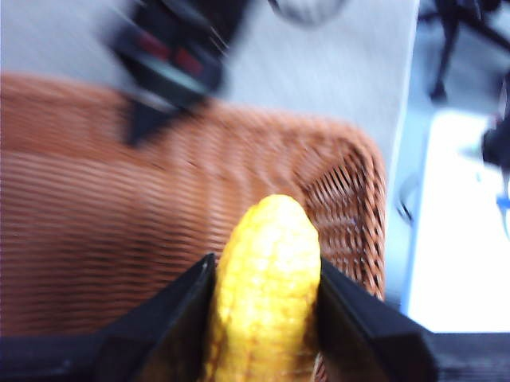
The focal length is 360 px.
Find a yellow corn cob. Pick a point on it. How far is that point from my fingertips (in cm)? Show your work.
Where the fingertips would meet: at (260, 264), depth ~ 13.3 cm
Yellow corn cob: at (260, 337), depth ~ 9.3 cm
Ahead = object depth - fingertip depth = 9.3 - 13.3 = -4.0 cm
Right of the fingertips ~ 0.0 cm
Down from the fingertips ~ 1.1 cm
Straight-line distance = sqrt(ahead**2 + right**2 + down**2) = sqrt((-4.0)**2 + 0.0**2 + 1.1**2) = 4.1 cm
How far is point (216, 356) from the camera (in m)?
0.096
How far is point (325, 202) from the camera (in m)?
0.275
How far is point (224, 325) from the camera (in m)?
0.096
